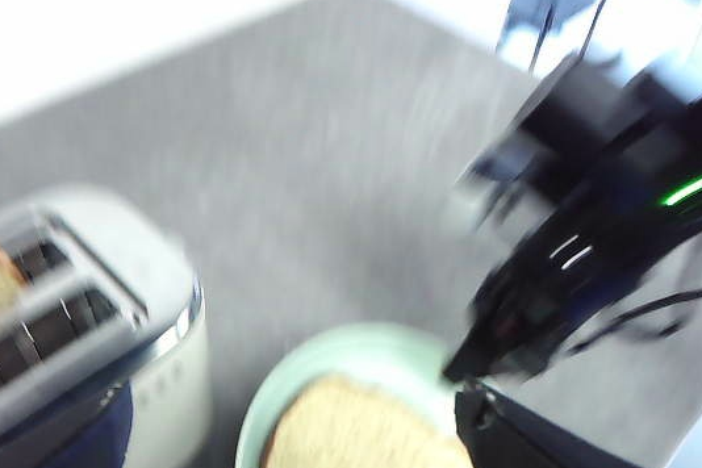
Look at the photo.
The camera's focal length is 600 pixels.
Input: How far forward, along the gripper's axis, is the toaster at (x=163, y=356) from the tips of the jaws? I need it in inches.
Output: Approximately 7.4 inches.
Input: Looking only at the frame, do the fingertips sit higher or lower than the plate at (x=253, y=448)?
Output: Higher.
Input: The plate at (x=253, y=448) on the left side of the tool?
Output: Yes.
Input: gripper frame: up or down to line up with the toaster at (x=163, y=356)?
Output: Down.
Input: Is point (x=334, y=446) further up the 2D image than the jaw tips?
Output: No.
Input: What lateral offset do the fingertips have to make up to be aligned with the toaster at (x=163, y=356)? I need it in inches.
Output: Left by 3.0 inches.
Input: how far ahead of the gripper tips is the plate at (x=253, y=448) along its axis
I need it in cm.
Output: Approximately 28.4 centimeters.
